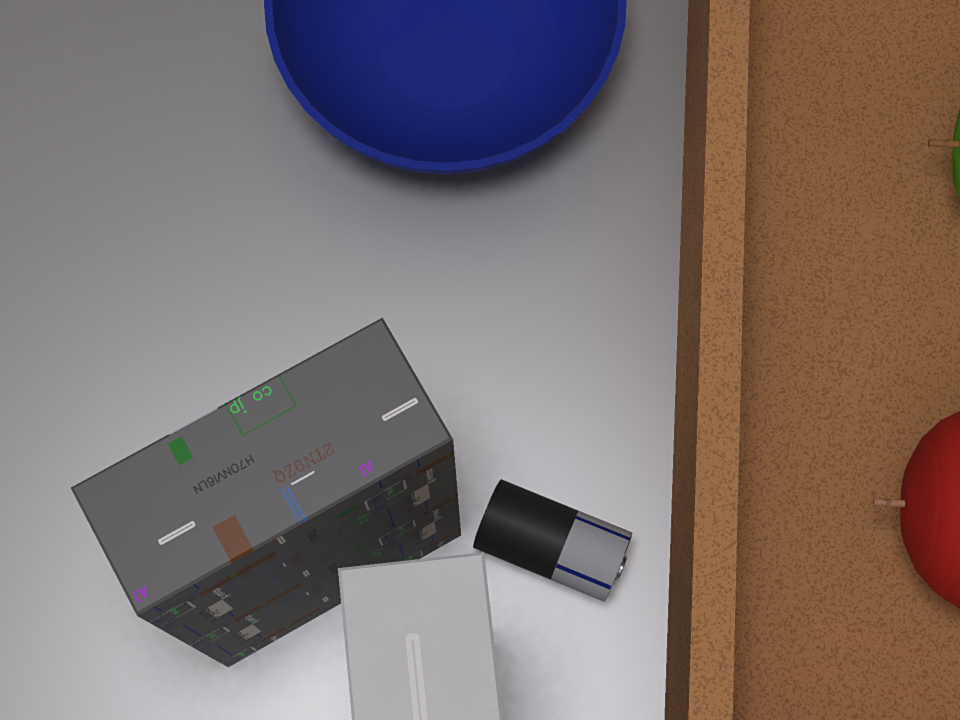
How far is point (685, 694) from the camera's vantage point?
54.5 centimetres

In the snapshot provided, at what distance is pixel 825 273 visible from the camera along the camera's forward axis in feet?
2.112

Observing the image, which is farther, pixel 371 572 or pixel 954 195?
pixel 954 195

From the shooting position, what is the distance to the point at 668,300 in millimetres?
646

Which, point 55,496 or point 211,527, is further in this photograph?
point 55,496

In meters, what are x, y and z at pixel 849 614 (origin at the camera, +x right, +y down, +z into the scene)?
(0.129, 0.089, 0.612)

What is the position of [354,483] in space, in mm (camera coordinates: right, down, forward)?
(-33, 32, 459)

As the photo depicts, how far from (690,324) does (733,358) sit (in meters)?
0.037

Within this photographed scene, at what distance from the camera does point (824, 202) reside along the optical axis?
0.651 metres

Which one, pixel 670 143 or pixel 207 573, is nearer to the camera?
pixel 207 573

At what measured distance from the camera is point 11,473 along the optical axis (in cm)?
63.0

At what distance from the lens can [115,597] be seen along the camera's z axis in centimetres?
61.9

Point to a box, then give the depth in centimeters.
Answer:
[279,498], 45.8 centimeters

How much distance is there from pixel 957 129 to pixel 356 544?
0.856 ft

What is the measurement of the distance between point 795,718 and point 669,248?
0.577 ft

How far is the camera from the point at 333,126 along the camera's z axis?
0.617 m

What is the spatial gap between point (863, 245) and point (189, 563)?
0.305 meters

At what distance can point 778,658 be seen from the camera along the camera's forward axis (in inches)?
23.96
